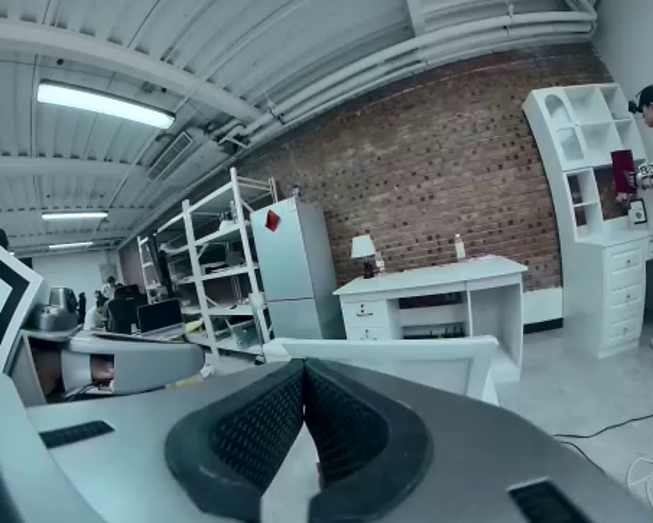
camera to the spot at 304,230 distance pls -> The spot at 304,230 sits about 1.78 m away.
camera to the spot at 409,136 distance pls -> The spot at 409,136 sits about 1.79 m away.
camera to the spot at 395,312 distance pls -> The spot at 395,312 sits about 1.61 m away.
